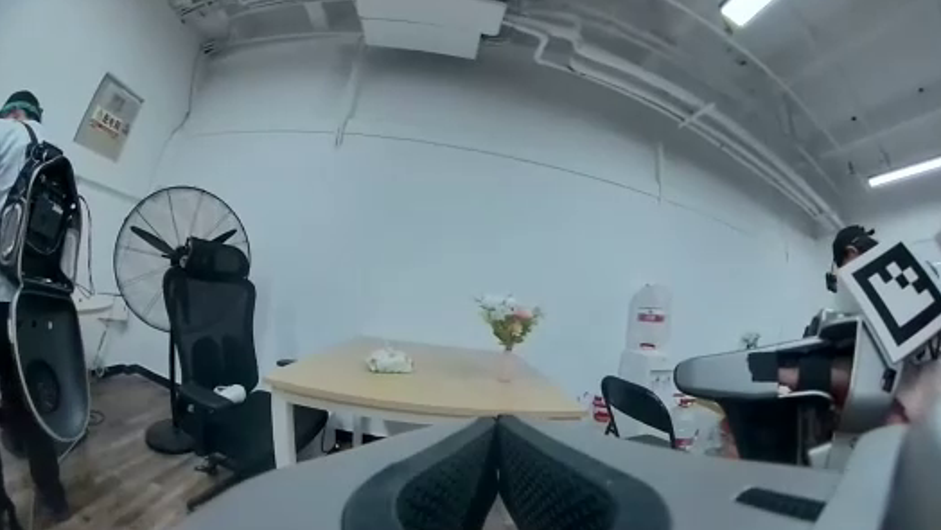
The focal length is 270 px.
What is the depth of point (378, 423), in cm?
149.6
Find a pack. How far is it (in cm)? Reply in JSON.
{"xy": [390, 360], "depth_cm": 92.7}
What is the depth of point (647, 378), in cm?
162.7
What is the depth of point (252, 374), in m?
1.01
